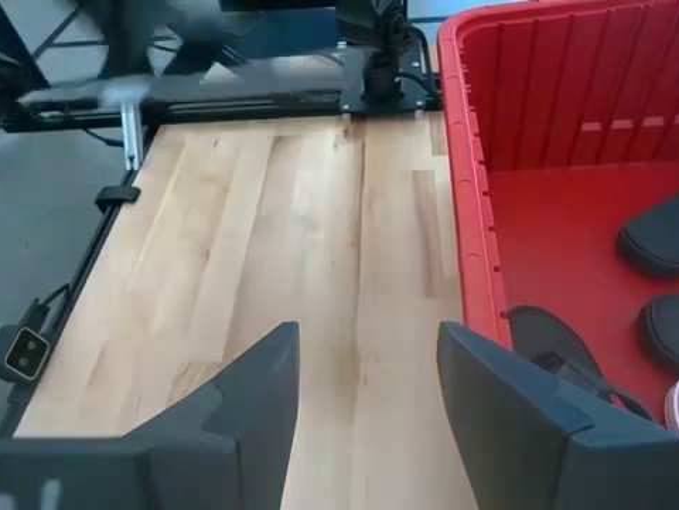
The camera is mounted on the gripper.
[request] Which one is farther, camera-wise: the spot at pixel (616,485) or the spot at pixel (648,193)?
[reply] spot at pixel (648,193)
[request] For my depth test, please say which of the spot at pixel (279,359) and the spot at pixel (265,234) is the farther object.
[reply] spot at pixel (265,234)
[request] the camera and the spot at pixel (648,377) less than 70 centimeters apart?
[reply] yes
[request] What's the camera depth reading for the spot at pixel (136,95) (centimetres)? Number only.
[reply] 68.3
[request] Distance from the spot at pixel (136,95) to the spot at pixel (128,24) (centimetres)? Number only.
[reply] 9.7
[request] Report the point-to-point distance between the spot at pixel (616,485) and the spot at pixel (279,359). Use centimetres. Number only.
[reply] 5.2
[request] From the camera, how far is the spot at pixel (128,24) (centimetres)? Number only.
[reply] 62.9
